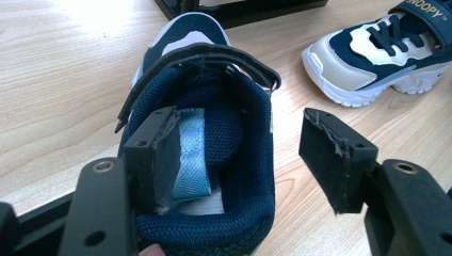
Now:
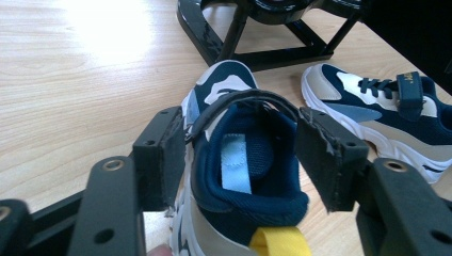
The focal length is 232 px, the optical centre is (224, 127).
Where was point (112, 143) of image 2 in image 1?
[43, 133]
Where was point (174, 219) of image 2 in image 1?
hidden
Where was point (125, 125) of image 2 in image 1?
[61, 108]
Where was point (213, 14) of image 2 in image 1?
out of view
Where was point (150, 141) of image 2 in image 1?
on the gripper
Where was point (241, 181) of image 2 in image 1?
[195, 174]
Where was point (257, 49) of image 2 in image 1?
[235, 0]
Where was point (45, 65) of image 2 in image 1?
out of view
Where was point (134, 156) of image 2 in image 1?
on the gripper
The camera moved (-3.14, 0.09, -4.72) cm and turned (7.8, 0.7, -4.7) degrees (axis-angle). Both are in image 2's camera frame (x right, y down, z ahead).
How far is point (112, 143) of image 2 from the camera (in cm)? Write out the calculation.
Same point in image 1: (43, 133)
Lens distortion: small
With the camera's turn undone = (43, 133) rotated by (-7.8, -0.7, 4.7) degrees = (36, 150)
Parallax in x = 36 - 112 = -76 px
Pixels from centre = 36 - 224 = -188 px
Depth = (focal length * move right - pixels from centre * move ahead) / parallax = (232 * (-3.14) - (-188) * (-4.72)) / (-76) = (-728.48 - 887.36) / (-76) = -1615.84 / (-76) = 21.3 cm
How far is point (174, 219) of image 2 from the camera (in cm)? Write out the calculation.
Same point in image 1: hidden, so can't triangulate
Estimated depth: about 18.0 cm
